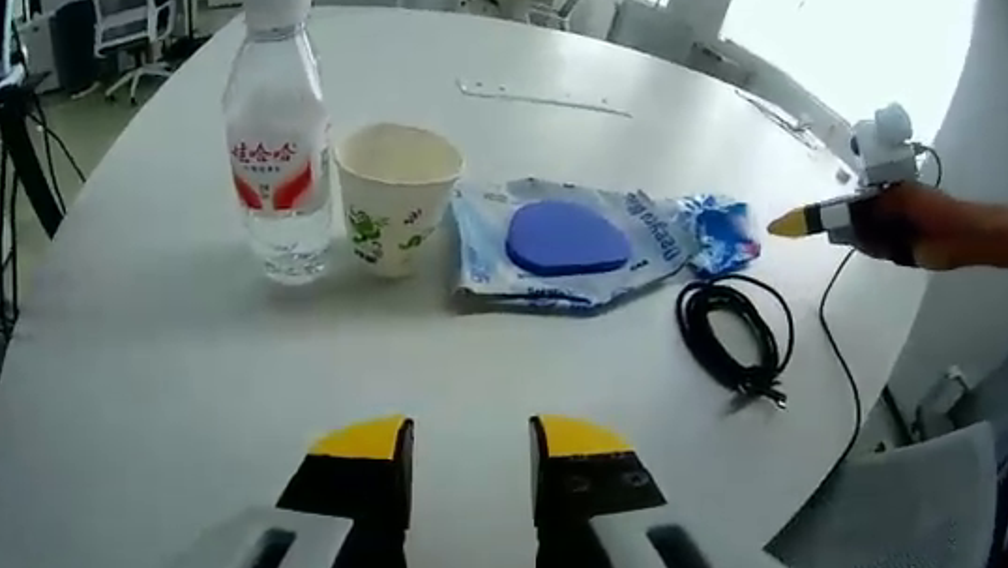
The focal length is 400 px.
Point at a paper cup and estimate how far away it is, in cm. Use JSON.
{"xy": [396, 194], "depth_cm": 20.1}
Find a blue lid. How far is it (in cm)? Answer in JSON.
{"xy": [564, 240], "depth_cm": 29.9}
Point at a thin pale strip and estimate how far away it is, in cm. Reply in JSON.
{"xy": [540, 100], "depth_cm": 54.4}
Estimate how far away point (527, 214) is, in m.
0.311
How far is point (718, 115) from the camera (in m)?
0.813
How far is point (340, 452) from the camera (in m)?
0.086
